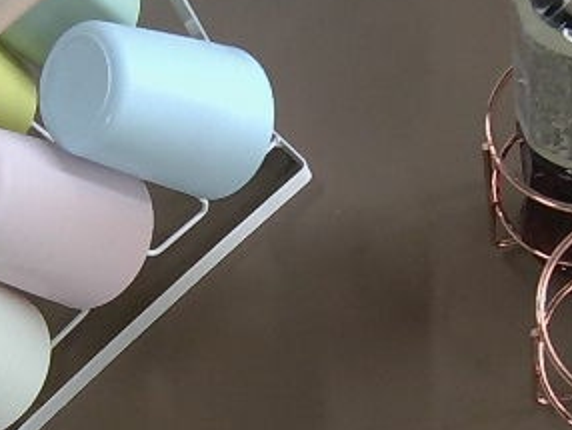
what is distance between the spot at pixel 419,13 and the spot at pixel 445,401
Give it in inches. About 9.5in
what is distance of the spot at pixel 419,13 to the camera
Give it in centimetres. About 57.0cm
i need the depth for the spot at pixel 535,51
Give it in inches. About 13.4in
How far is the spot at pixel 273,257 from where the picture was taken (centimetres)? About 52.3cm
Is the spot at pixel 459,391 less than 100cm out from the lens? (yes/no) Yes
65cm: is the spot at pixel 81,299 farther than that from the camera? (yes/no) No
